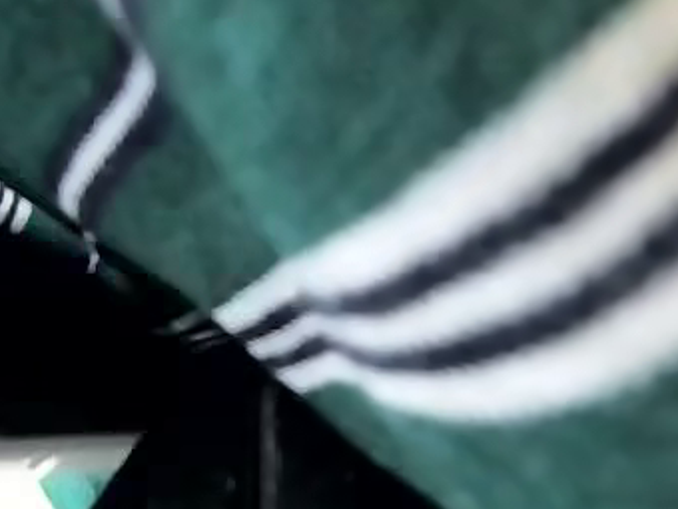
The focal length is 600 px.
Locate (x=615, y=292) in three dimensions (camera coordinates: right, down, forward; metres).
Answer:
(0.020, 0.003, 0.047)

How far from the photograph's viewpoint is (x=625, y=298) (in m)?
0.048

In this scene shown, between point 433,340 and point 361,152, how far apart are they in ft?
0.054

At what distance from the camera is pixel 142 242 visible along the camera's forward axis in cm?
6.8

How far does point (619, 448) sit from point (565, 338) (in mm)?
13

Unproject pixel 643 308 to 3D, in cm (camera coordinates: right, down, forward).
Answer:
(2.2, 0.4, 4.9)

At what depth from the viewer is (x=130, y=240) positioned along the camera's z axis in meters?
0.069

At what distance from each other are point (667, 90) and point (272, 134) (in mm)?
26

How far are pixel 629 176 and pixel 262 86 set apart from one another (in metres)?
0.026

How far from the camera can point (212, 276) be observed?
2.59 inches

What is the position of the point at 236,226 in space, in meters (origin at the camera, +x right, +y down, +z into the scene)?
(-0.011, -0.003, 0.061)

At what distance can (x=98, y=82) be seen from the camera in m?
0.059

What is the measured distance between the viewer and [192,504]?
2.31 inches

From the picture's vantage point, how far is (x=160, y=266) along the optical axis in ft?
0.228

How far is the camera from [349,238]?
0.049m

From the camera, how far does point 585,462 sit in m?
0.057

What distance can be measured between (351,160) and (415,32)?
11 mm
